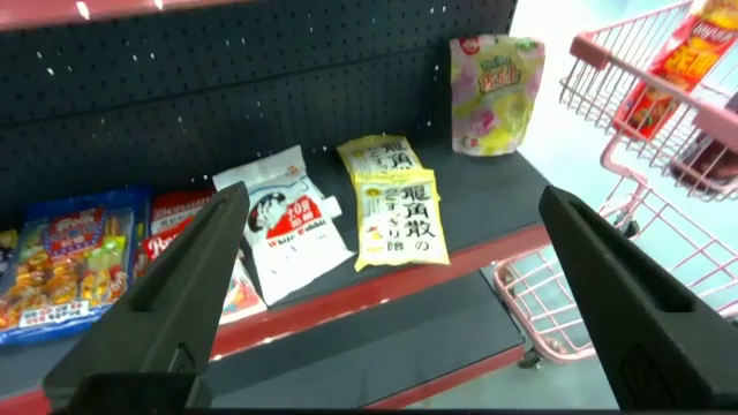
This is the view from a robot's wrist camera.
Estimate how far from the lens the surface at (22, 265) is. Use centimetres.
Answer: The camera is 50.0 cm from the surface at (22, 265).
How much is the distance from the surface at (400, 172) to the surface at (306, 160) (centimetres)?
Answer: ~17.8 cm
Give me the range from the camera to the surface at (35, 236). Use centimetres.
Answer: I'd estimate 53.2 cm.
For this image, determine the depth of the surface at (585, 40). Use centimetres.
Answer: I'd say 55.8 cm.
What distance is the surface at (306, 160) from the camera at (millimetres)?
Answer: Looks like 692 mm.
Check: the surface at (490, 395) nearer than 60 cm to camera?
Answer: no
